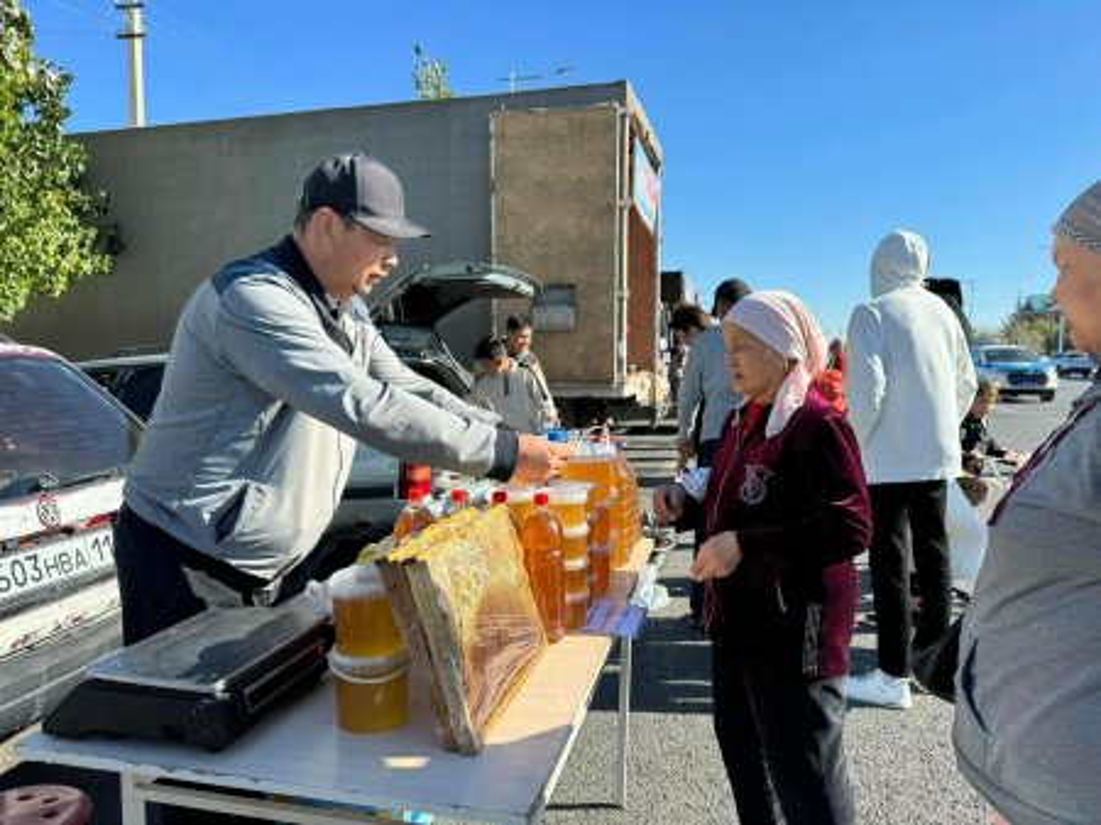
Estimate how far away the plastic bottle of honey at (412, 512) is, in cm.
205.9
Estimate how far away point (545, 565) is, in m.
1.989
